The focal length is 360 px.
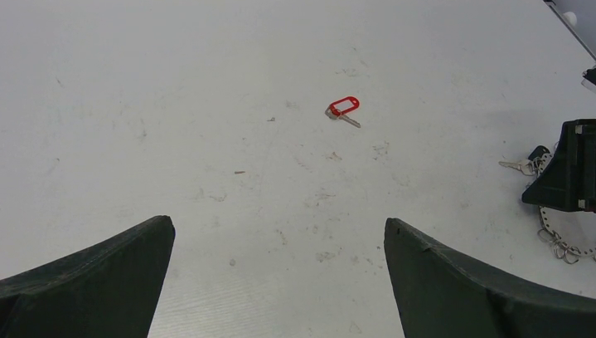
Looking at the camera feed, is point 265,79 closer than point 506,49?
Yes

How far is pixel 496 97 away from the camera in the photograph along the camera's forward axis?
0.592 meters

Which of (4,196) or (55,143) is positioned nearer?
(4,196)

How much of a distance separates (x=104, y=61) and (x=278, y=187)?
29.5 centimetres

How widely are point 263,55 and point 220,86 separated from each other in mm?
92

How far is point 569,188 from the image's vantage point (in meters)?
0.417

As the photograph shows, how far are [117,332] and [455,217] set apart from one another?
435 millimetres

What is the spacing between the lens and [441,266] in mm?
93

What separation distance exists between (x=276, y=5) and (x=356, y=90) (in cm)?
21.1

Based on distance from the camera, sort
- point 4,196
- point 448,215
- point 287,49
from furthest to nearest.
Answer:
point 287,49 > point 448,215 > point 4,196

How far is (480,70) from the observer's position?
62.0 cm

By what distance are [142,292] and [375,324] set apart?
0.308 metres

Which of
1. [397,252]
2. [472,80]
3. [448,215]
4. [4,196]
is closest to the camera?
[397,252]

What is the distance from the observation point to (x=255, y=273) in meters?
0.372

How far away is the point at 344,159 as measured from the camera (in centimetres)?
47.0

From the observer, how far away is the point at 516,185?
0.501 metres

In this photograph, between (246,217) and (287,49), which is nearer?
(246,217)

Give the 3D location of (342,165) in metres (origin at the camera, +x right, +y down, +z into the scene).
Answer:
(0.057, -0.004, 0.464)

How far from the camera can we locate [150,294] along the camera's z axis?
0.407 feet

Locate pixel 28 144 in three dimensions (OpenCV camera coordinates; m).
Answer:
(-0.306, -0.028, 0.398)

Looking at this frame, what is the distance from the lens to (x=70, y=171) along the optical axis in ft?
1.284

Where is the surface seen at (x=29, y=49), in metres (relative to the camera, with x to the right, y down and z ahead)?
(-0.355, -0.157, 0.466)

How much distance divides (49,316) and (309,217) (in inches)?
13.85
